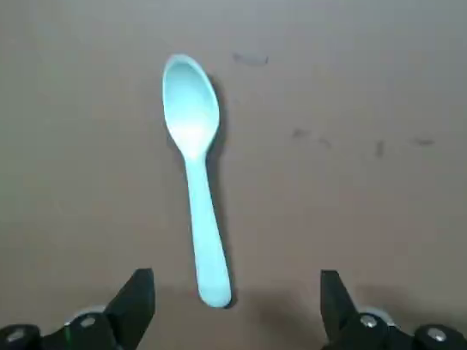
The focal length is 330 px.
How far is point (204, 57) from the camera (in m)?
0.183
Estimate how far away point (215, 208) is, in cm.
20.3
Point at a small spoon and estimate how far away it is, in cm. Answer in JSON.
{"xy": [197, 177], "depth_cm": 19.4}
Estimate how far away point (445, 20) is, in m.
0.142
